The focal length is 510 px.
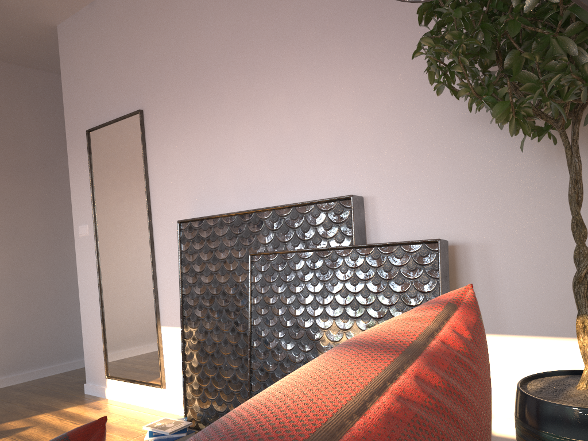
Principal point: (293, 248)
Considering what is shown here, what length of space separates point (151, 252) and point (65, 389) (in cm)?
172

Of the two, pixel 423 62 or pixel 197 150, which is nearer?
pixel 423 62

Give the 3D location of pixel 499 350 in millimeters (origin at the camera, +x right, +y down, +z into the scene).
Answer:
(817, 405, 2018)

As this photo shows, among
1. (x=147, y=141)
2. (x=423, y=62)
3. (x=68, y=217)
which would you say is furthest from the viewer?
(x=68, y=217)

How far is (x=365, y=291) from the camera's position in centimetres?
217

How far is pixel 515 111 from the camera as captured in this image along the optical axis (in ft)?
4.90

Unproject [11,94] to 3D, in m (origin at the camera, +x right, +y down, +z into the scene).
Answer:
(-2.59, -1.42, 4.67)

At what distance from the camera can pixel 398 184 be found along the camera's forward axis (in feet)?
7.39

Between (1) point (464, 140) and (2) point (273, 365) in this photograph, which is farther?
(2) point (273, 365)

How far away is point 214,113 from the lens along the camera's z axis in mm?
2955

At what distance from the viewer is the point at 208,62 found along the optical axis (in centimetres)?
297

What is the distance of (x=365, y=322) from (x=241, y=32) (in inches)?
68.2

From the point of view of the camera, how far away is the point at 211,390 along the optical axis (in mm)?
2895

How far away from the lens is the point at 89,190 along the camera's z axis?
3842 millimetres

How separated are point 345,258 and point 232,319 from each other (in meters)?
0.85

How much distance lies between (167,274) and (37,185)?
2.33 m

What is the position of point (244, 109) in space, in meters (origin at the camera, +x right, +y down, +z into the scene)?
(-0.27, -0.77, 2.80)

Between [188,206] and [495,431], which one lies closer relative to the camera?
[495,431]

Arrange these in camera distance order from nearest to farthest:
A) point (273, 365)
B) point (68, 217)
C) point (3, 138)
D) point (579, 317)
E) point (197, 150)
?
point (579, 317) → point (273, 365) → point (197, 150) → point (3, 138) → point (68, 217)

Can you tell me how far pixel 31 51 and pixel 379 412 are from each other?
5113 mm

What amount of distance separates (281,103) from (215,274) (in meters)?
1.00

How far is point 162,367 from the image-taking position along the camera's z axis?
3.37 meters

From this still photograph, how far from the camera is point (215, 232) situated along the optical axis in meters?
2.88
